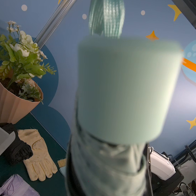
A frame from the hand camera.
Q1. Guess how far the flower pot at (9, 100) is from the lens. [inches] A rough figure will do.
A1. It's about 18 in away.

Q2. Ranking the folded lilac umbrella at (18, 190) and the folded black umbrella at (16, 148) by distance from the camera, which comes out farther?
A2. I'd go with the folded black umbrella.

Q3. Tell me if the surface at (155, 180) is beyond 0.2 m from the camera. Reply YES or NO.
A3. YES.

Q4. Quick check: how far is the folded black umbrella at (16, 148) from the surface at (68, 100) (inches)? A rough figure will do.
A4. Somewhere around 13 in.

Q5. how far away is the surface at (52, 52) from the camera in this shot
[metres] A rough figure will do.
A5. That's 0.68 m.

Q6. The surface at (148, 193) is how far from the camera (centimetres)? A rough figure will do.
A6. Maybe 9 cm.

